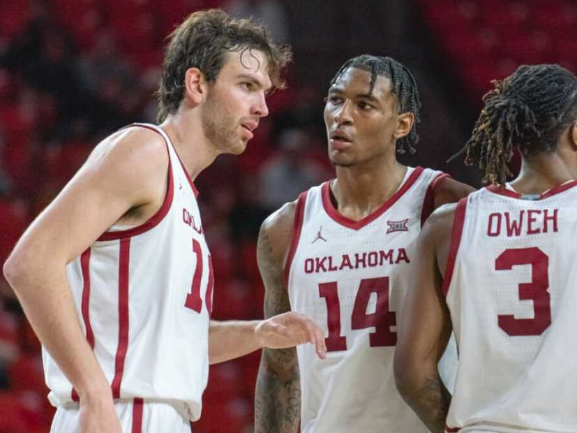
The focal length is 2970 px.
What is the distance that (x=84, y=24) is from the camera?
30700mm

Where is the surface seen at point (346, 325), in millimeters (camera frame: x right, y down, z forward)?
(189, 355, 9714)

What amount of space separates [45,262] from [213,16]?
162 centimetres

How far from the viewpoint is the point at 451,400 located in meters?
9.07

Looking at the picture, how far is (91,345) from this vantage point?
27.4 ft

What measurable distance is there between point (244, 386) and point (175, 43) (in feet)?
48.2

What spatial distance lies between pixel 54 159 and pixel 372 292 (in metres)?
17.7

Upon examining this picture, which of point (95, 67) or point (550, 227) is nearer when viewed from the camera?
point (550, 227)

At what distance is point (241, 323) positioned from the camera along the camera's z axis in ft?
31.6

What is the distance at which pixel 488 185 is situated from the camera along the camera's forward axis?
924 cm

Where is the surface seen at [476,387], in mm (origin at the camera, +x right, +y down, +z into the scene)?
(551, 501, 8714)

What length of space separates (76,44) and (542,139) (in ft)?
70.7

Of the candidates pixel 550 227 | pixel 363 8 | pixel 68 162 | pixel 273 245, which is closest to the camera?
pixel 550 227

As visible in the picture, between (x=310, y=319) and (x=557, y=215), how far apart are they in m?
1.11

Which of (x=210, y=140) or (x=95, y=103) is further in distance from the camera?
(x=95, y=103)

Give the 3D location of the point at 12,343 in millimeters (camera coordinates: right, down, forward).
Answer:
(-2146, 986, 23175)

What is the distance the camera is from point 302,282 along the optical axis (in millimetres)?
9952

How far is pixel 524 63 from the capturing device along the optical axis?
32037mm

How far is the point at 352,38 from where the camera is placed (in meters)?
33.2

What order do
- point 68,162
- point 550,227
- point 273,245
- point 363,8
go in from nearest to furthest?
point 550,227, point 273,245, point 68,162, point 363,8

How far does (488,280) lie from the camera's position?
8.70 metres

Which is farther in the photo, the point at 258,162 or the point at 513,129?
the point at 258,162

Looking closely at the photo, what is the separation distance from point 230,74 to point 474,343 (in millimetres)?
1204
